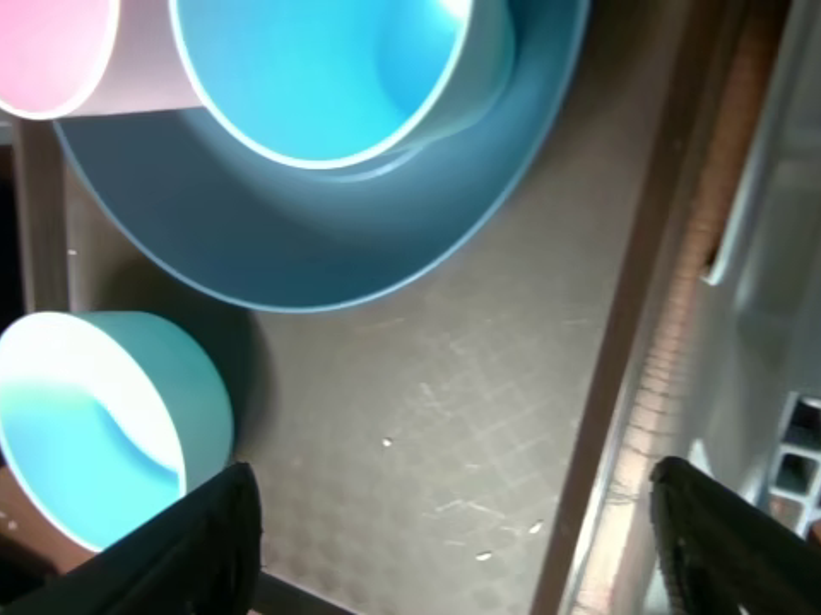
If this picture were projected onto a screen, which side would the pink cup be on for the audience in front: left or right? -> left
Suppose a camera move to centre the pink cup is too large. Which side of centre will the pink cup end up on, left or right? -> right
